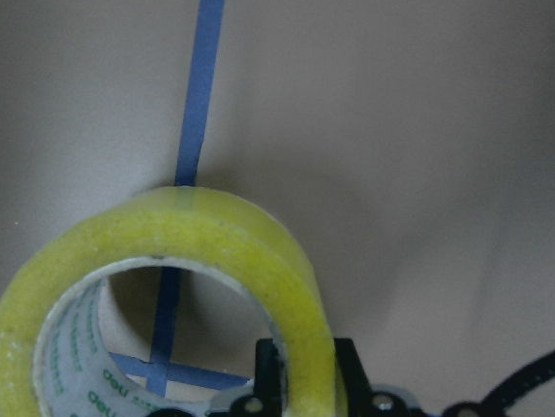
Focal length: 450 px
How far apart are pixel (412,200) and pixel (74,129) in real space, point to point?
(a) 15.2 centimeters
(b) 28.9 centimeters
(a)
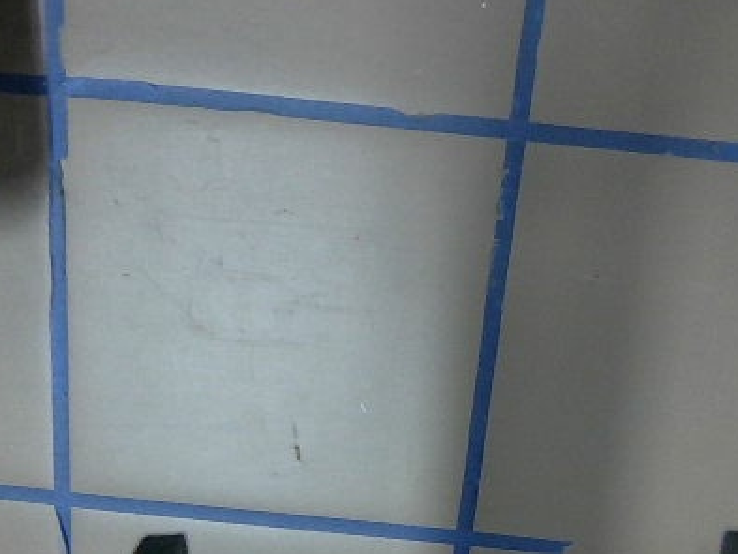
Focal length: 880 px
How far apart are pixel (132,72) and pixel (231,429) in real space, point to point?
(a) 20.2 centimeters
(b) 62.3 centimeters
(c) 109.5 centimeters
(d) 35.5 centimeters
(a)
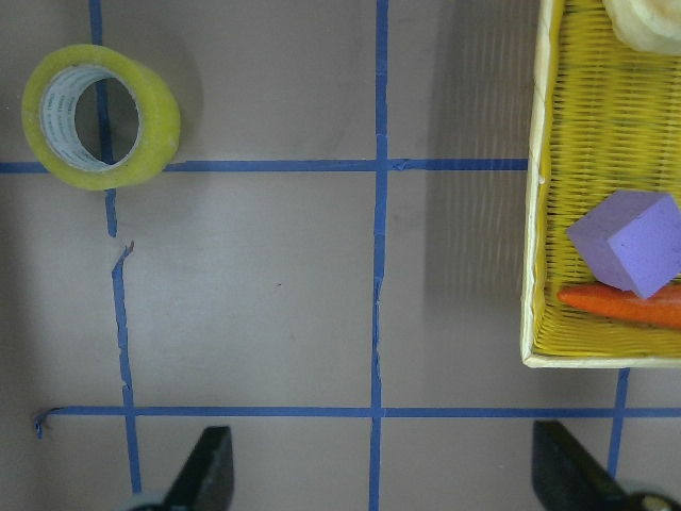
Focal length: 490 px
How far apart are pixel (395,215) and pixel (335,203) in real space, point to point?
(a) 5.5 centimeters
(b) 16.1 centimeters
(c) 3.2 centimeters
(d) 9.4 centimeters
(a)
